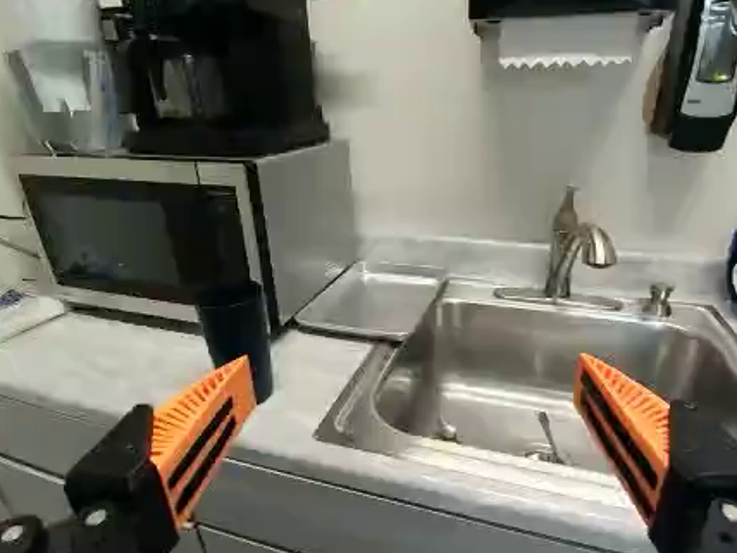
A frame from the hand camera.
[INFO] more remote of the dark cup at (238, 333) and the shallow metal tray at (374, 300): The shallow metal tray.
[INFO] the microwave at (154, 231) depth estimate: 0.731 m.
[INFO] the sink at (472, 452) depth estimate: 0.499 m.
[INFO] point (176, 326) range from camera: 0.835 m.
[INFO] d(the microwave at (154, 231), the sink at (472, 452)): 0.614 m.
[INFO] more distant of point (248, 126) / point (422, 490): Point (248, 126).
[INFO] point (221, 352) z-depth: 0.573 m.
[INFO] estimated 3D distance, point (422, 490) to point (176, 326): 0.583 m.
